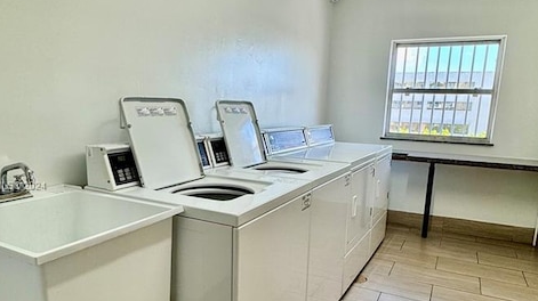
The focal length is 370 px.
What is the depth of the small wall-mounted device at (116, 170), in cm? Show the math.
Edge pixels: (85, 169), (137, 169)
Actual size: about 21.4 cm
Size in the image = 137 - 85 = 52 px
Distance from the camera = focal length * actual size / size in the image = 370 * 21.4 / 52 = 152.3 cm
